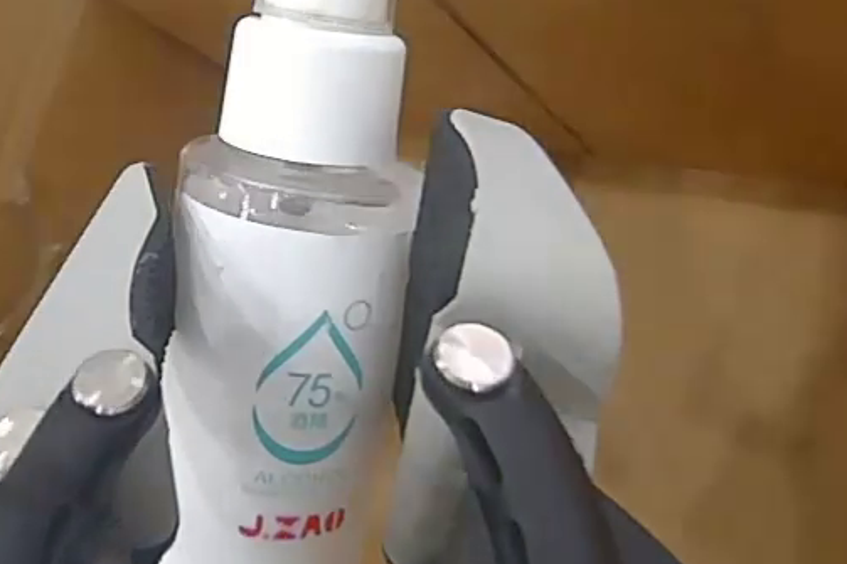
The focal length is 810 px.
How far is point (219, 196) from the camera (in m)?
0.115
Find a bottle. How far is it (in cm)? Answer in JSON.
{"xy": [290, 206], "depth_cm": 11.3}
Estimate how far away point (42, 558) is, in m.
0.069
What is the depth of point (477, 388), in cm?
8.4
